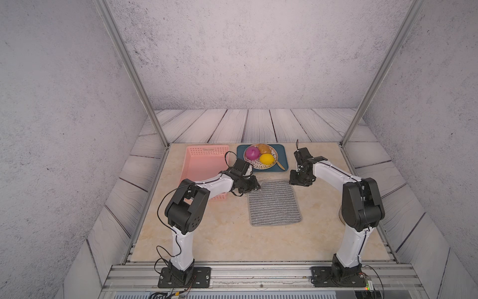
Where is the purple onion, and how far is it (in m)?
(252, 153), 1.095 m
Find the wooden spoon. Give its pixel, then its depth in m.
(278, 163), 1.125 m
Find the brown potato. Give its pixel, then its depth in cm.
(264, 148), 113.8 cm
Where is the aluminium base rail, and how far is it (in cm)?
(382, 277), 75.5 cm
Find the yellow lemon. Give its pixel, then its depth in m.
(266, 159), 1.100 m
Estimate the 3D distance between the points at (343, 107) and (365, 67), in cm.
22.0
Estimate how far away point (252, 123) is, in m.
1.156
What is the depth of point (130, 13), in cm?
74.6
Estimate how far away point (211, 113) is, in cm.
109.9
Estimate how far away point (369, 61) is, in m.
0.882
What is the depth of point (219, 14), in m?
0.751
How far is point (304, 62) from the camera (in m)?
0.891
